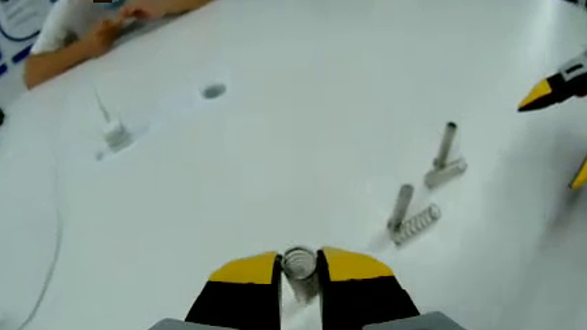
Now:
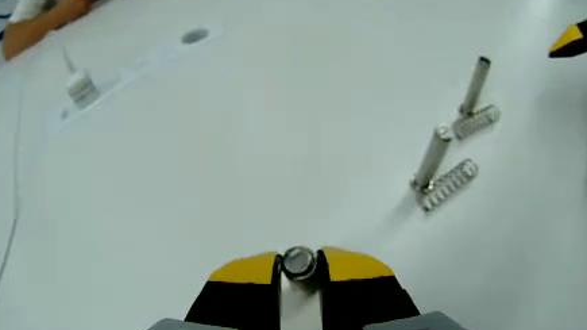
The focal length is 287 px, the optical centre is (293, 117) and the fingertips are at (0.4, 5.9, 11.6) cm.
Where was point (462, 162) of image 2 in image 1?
[428, 207]
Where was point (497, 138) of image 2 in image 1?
[463, 186]
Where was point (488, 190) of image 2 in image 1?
[451, 231]
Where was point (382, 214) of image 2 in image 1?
[363, 246]
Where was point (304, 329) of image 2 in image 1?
[304, 329]
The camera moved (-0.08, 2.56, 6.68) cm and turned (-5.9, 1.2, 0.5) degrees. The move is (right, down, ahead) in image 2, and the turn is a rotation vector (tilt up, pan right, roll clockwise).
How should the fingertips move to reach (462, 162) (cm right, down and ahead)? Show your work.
Match in image 1: (428, 207)
Lens distortion: too large to triangulate
Depth by eye ≈ 18.4 cm
Right of the camera ≈ 12.5 cm
Down from the camera ≈ 3.4 cm
Offset = (right, down, depth) − fingertips = (12.5, 3.4, 18.4) − (0.4, 5.9, 11.6) = (12.1, -2.5, 6.8) cm
If I closed now, would that point be between the fingertips? no
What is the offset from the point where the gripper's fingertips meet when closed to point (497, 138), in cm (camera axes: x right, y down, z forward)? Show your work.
Match in image 1: (463, 186)
Lens distortion: too large to triangulate
Depth by eye ≈ 20.2 cm
Right of the camera ≈ 17.6 cm
Down from the camera ≈ 1.8 cm
Offset = (right, down, depth) − fingertips = (17.6, 1.8, 20.2) − (0.4, 5.9, 11.6) = (17.2, -4.1, 8.6) cm
If I closed now, would that point be between the fingertips? no
